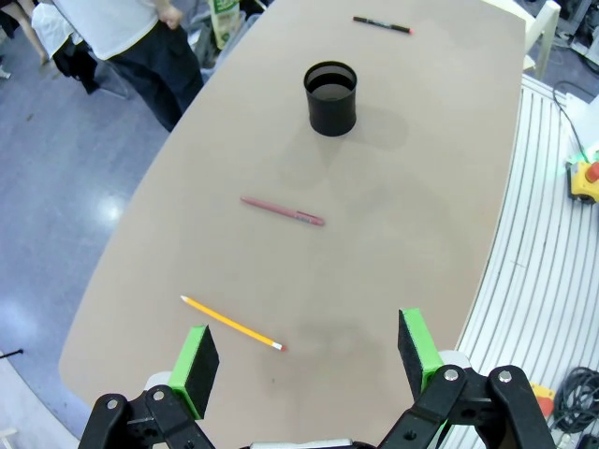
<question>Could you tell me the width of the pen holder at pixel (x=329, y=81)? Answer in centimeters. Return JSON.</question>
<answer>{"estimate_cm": 7.1}</answer>
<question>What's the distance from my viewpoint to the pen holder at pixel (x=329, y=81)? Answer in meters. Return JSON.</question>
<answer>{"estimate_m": 0.526}</answer>
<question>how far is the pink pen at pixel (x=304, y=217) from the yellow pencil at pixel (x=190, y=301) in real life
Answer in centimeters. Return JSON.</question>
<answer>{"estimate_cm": 22.4}</answer>
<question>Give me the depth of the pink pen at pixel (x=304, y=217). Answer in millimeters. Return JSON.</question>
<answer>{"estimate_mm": 527}</answer>
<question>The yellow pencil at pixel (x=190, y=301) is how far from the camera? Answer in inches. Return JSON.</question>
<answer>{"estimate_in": 20.0}</answer>
